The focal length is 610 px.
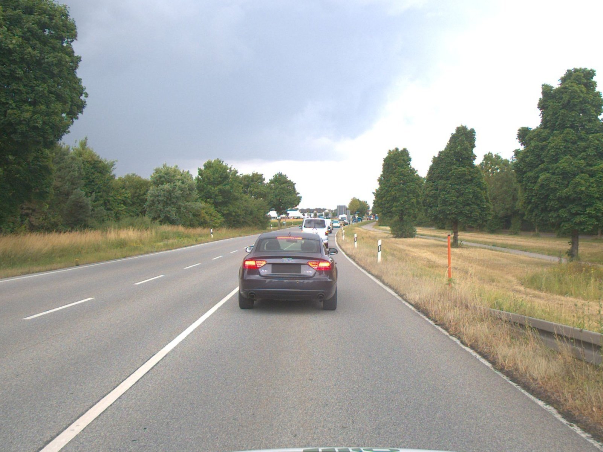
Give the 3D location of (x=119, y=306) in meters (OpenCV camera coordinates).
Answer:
(-3.43, 1.45, 11.61)

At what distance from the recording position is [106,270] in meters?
20.8

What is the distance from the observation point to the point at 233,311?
11016 mm

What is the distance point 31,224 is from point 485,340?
1643 inches

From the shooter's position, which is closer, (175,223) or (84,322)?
(84,322)

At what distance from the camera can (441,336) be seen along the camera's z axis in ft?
28.2

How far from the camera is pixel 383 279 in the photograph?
58.7 ft

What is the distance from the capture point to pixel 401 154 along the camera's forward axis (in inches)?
2912

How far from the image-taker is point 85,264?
77.7ft

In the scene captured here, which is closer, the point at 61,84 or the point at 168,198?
the point at 61,84

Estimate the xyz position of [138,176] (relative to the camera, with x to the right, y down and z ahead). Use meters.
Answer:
(-18.64, -5.44, 70.25)

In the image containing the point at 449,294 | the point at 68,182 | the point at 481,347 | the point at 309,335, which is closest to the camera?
the point at 481,347

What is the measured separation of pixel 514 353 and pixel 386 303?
556 centimetres

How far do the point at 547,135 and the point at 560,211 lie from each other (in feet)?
14.1

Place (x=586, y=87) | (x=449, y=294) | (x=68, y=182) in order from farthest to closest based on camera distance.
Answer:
(x=68, y=182) > (x=586, y=87) > (x=449, y=294)

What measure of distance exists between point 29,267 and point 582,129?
91.2ft

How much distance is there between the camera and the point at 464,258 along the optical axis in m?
38.8

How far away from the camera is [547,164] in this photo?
106ft

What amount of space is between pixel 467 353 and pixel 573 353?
148 cm

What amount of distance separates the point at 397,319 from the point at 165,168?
213ft

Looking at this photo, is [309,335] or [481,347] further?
[309,335]

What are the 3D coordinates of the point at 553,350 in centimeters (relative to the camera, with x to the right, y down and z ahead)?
(279, 131, 668)

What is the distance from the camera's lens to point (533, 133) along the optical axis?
3384cm
